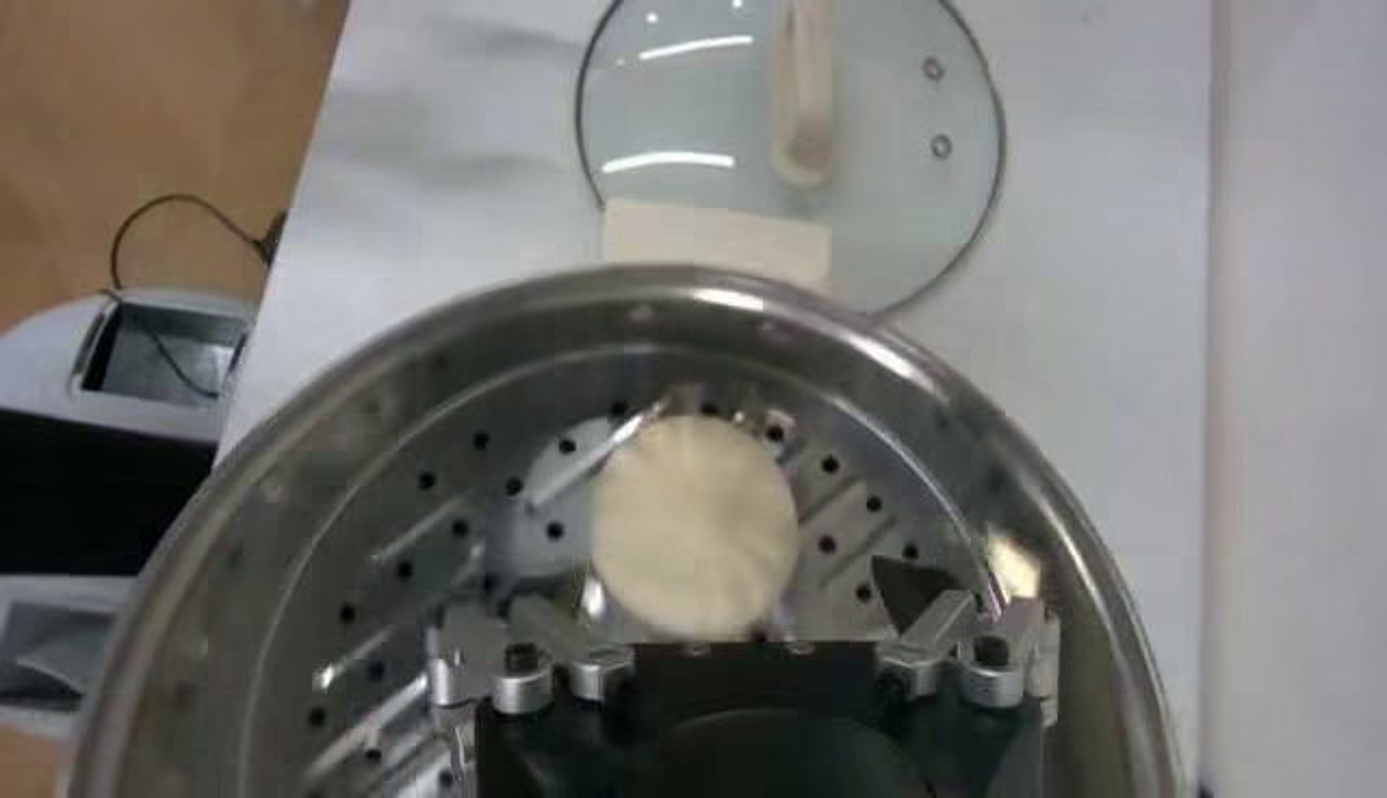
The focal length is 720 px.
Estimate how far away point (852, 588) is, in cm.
27.3
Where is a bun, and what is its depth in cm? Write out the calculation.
Pixel: (690, 543)
Opposite edges: (592, 528), (798, 528)
Size in pixels = 798 - 592 = 206 px
Actual size ≈ 6.9 cm
Depth = focal length * actual size / size in pixels = 720 * 6.9 / 206 = 24.1 cm
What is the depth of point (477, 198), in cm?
44.6
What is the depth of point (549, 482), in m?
0.274
